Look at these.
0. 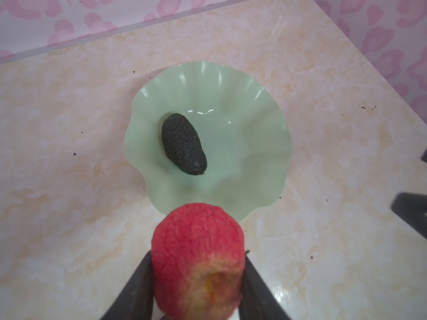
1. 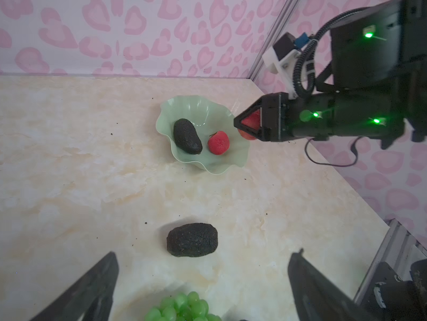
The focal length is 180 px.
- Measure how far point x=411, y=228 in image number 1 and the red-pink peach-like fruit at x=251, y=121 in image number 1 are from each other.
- roughly 26.4 in
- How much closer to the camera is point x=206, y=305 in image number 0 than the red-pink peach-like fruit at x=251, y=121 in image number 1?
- 9.6 in
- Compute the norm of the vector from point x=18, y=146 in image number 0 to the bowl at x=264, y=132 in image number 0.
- roughly 14.5 in
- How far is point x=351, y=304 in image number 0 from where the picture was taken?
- roughly 10.9 in
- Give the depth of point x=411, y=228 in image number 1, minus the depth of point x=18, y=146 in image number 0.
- 14.4 in
